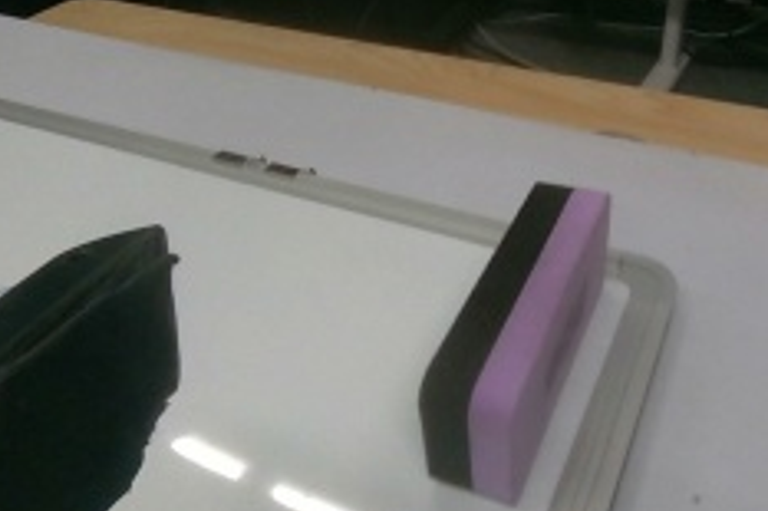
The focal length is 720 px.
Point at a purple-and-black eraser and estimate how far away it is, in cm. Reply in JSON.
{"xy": [499, 364], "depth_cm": 20.3}
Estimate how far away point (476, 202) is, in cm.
35.4
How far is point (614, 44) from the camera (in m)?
1.95
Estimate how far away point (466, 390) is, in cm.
19.7
